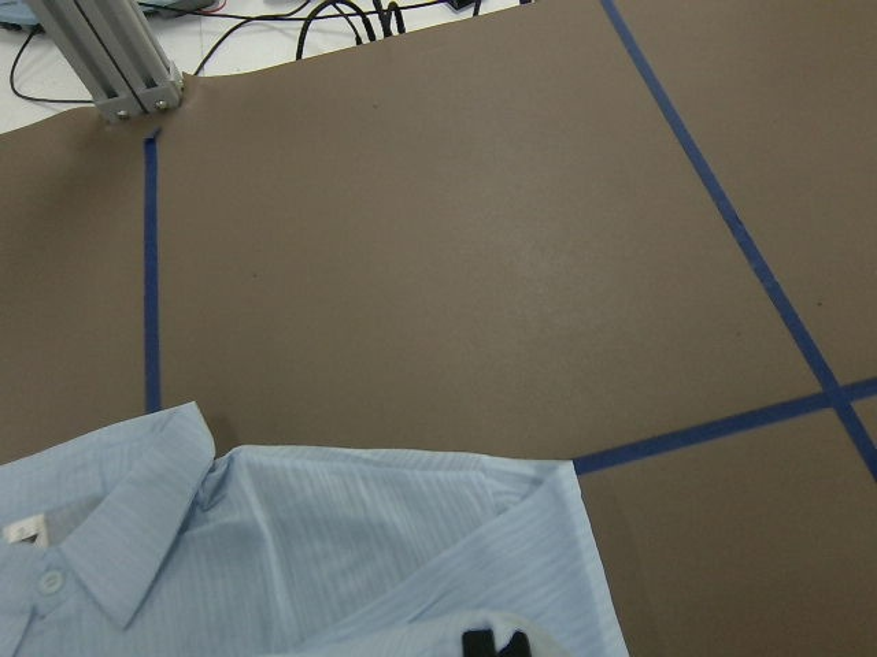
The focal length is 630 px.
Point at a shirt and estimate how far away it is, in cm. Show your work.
Pixel: (256, 550)
Endpoints: (47, 530), (589, 530)
Apparent size = 589 - 47 = 542 px
Actual size ~ 30.7 cm
Distance from the camera = focal length * actual size / apparent size = 630 * 30.7 / 542 = 35.7 cm
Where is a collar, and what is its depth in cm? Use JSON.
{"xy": [144, 464], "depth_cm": 37.6}
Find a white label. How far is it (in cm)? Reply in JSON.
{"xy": [32, 530], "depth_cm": 36.6}
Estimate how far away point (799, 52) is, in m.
0.491
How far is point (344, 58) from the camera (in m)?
0.542
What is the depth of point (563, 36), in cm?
52.8
